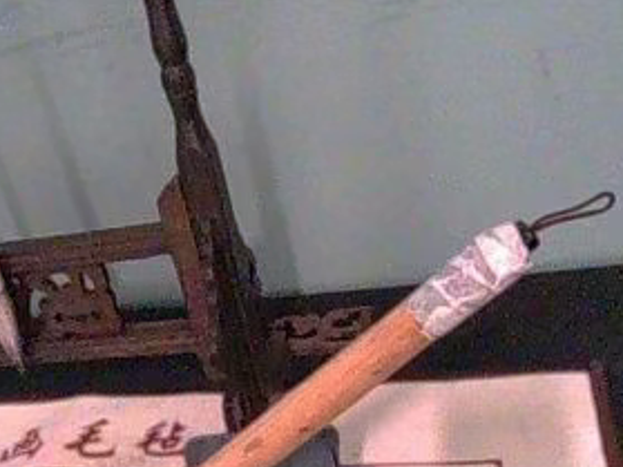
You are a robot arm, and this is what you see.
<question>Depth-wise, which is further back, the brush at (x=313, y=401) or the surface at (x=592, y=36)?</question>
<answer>The surface at (x=592, y=36)</answer>
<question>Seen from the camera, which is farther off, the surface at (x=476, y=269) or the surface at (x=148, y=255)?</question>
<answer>The surface at (x=148, y=255)</answer>
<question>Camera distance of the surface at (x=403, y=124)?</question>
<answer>17.6 inches</answer>
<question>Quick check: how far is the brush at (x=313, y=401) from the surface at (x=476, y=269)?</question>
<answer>2.2 inches</answer>
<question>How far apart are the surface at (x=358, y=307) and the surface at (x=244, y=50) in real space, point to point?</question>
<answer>5.7 inches</answer>
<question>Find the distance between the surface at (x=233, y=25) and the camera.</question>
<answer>17.1 inches</answer>
